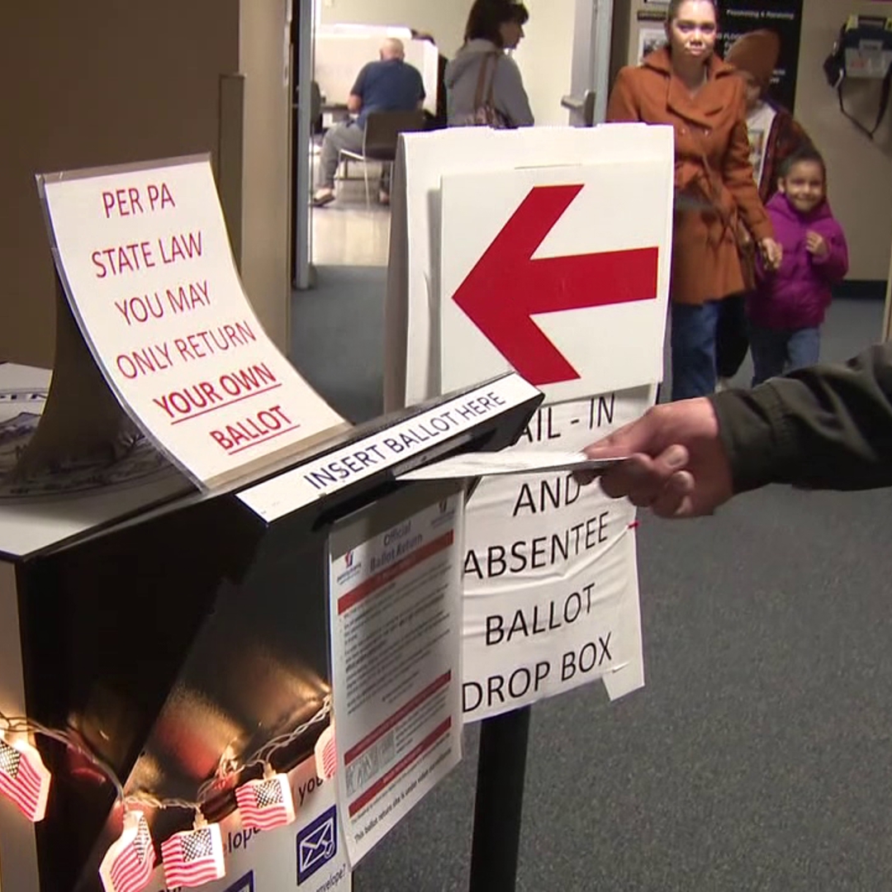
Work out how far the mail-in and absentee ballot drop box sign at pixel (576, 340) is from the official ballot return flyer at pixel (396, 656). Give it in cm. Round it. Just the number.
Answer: 38
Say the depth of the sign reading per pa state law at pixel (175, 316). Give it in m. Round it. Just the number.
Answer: 1.46
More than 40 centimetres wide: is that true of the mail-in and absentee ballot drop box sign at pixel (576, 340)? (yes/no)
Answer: No.
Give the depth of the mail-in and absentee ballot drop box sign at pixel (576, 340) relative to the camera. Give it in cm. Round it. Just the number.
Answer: 187
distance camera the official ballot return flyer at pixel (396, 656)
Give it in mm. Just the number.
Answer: 1640
